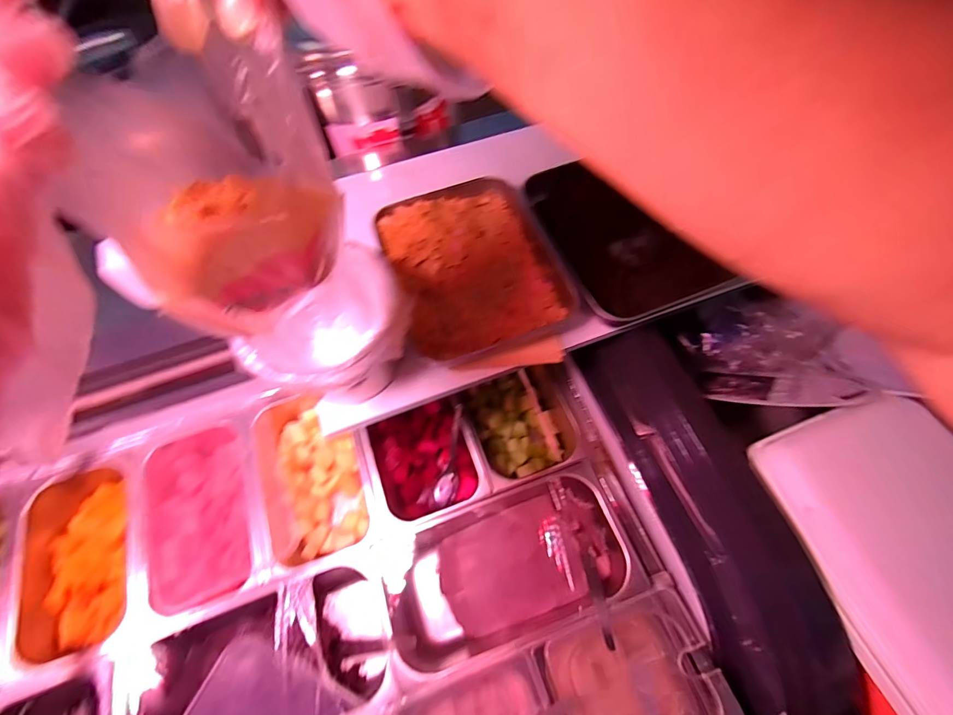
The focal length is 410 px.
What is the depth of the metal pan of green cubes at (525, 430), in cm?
66.5
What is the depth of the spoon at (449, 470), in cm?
64.2
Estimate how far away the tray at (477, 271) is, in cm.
51.6
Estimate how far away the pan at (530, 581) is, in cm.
57.6
